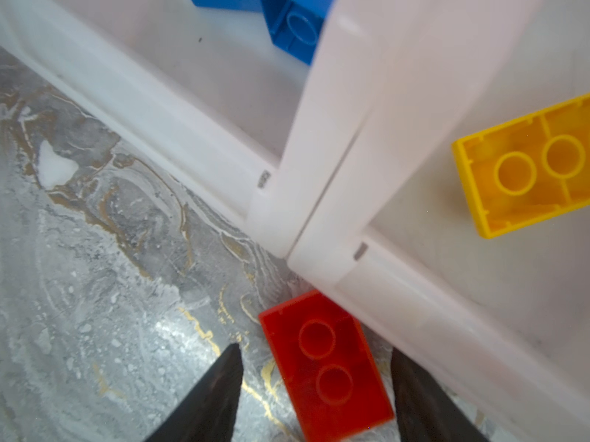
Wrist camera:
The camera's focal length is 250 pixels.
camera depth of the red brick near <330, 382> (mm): 90
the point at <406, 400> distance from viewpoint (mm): 71
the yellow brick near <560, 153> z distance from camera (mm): 74
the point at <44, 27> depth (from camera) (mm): 78
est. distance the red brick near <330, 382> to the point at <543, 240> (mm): 101
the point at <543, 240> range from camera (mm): 94
